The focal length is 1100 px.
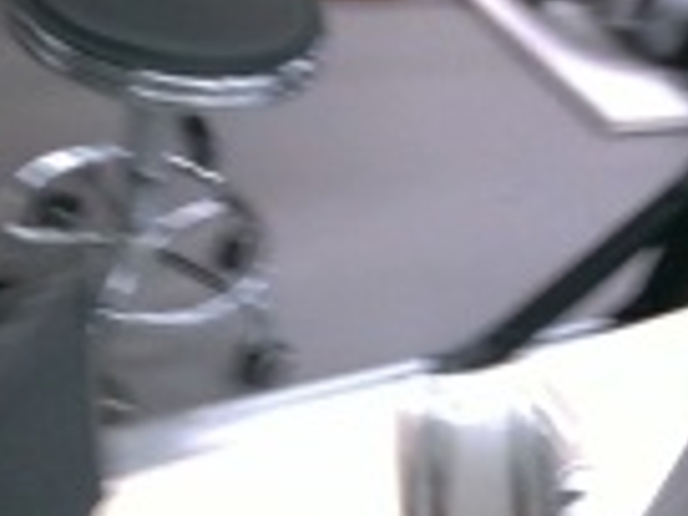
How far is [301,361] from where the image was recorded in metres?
1.400

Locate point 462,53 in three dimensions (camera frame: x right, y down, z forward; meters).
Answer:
(0.244, -0.415, 2.228)

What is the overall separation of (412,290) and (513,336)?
236 mm

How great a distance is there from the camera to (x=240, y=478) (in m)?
0.403

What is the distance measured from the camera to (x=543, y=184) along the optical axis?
1891mm

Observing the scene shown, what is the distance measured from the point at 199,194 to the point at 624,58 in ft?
4.072

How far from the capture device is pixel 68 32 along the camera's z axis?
1.011 m

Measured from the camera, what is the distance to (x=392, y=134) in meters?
1.906

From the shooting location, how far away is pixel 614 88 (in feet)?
7.162

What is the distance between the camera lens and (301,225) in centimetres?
163.6

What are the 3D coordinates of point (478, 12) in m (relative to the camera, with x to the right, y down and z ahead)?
(0.296, -0.537, 2.404)

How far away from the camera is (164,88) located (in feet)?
3.311

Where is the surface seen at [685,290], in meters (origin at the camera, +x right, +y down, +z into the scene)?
(0.392, 0.038, 1.246)

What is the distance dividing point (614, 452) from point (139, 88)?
670 millimetres

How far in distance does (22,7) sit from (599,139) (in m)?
1.298

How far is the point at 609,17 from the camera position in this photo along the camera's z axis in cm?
238.4
